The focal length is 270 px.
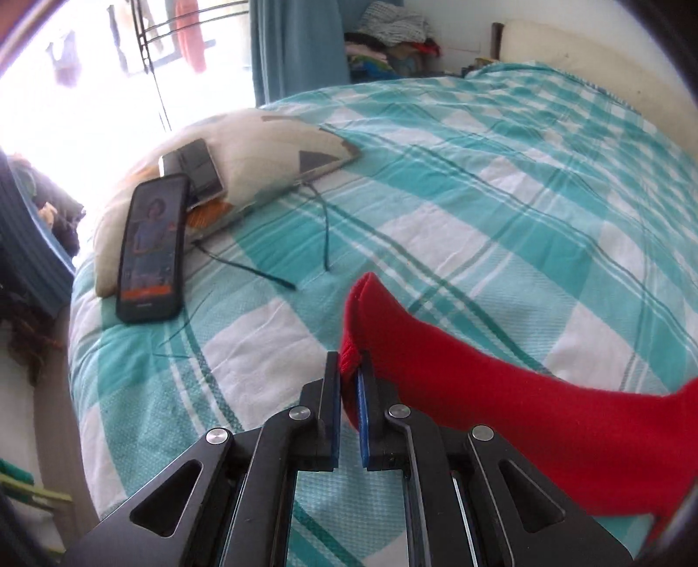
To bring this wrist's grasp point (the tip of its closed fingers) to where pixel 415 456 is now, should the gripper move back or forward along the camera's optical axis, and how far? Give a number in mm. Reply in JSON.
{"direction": "back", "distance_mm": 74}

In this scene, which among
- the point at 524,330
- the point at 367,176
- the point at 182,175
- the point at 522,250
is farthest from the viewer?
the point at 367,176

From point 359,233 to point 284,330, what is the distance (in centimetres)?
10.5

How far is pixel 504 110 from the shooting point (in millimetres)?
504

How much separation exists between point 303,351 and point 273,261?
0.090 metres

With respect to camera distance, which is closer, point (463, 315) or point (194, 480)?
point (194, 480)

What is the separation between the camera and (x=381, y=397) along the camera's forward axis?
3.38 inches

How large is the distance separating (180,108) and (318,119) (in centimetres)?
148.7

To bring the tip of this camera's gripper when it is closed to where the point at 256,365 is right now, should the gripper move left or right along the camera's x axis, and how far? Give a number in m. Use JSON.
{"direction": "left", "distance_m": 0.057}

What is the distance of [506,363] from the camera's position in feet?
0.427

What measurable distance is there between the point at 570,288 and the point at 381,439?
21.0 centimetres

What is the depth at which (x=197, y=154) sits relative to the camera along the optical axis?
29.2cm

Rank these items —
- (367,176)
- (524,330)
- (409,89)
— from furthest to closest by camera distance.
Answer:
(409,89) > (367,176) > (524,330)

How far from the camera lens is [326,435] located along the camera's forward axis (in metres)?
0.070

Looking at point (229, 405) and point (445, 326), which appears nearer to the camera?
point (229, 405)

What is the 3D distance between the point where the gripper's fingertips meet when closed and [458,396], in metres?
0.061

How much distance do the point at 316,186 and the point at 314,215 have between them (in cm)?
6.6

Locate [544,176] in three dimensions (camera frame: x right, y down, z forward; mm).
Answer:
(275, -156, 275)

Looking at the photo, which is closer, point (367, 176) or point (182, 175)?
point (182, 175)

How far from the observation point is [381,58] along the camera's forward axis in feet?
4.056

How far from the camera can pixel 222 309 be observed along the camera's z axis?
197 millimetres

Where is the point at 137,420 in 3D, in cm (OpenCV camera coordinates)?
(-13.7, 8.7, 12.3)

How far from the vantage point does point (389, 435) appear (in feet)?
0.229

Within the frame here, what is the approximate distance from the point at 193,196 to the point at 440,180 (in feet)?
0.917

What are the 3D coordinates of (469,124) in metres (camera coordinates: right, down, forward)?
(0.235, -0.312, 0.403)

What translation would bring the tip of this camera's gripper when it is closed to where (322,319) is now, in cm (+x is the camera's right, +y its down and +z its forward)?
(-1.5, -1.4, 5.2)

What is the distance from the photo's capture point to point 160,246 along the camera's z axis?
217 mm
